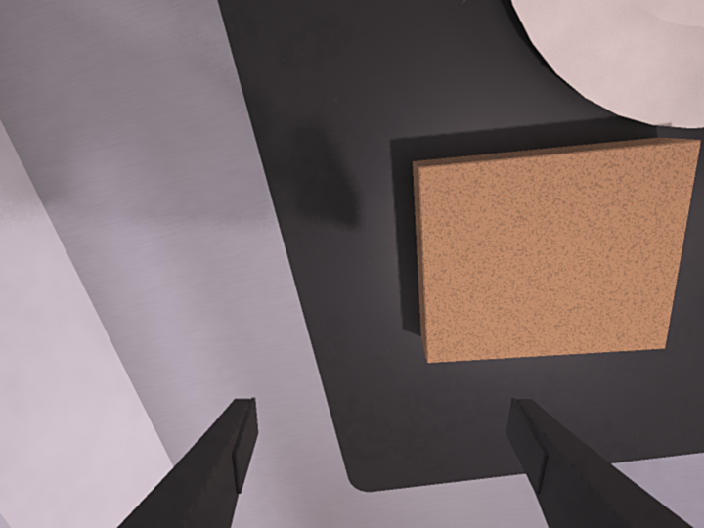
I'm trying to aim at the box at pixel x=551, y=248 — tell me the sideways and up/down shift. right: 10.8 cm and up: 3.2 cm
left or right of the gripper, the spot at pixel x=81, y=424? left
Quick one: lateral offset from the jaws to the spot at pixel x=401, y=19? right: 1.8 cm
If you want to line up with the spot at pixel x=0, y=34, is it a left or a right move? left
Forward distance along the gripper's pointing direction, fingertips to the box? 10.7 cm
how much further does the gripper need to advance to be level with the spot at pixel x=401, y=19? 14.7 cm
